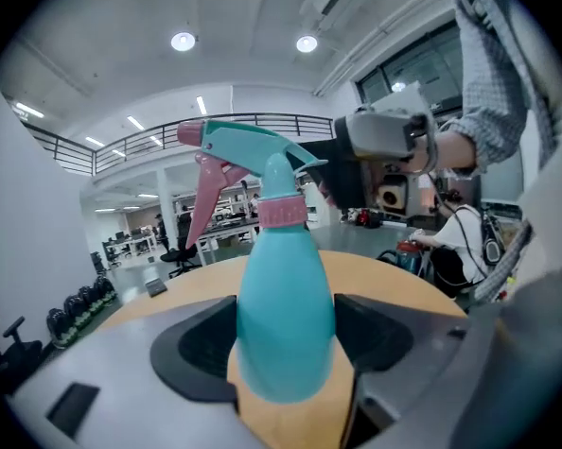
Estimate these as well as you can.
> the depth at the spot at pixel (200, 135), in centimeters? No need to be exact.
11
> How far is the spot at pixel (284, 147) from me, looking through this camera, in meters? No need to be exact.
0.11
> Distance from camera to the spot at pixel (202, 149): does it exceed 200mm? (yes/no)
No.
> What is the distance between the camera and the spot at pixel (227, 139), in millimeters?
103
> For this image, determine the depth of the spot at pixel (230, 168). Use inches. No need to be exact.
5
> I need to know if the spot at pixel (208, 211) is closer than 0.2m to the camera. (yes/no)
Yes.
